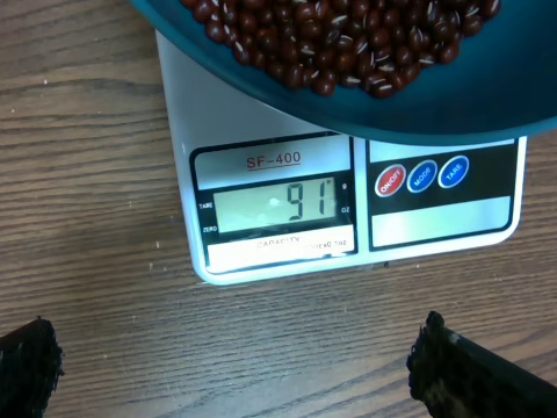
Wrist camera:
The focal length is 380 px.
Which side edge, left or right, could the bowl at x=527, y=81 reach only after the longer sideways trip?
left

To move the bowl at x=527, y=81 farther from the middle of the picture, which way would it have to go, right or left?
right

